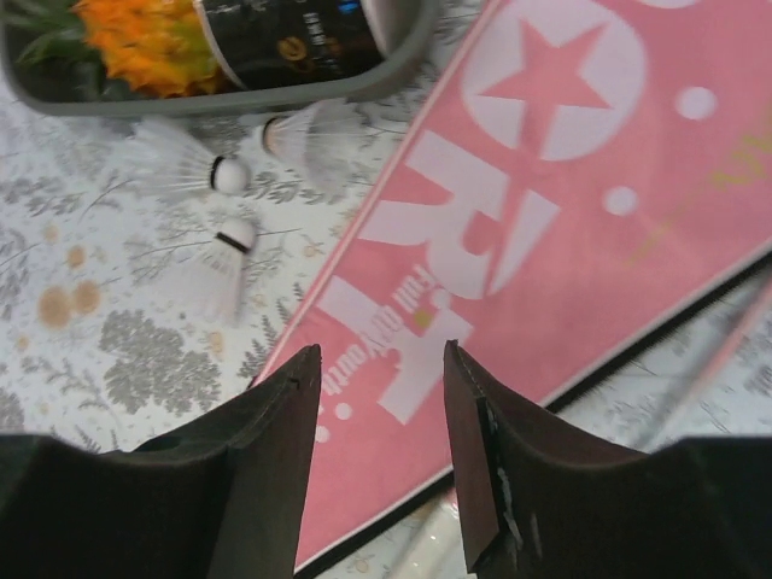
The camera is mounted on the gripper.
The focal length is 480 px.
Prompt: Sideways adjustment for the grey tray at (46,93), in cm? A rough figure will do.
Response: 27 centimetres to the left

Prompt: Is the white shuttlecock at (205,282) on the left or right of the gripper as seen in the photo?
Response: left

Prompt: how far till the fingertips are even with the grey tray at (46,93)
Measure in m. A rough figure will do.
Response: approximately 0.27 metres

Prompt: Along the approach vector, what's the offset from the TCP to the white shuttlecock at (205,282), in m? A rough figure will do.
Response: approximately 0.17 metres

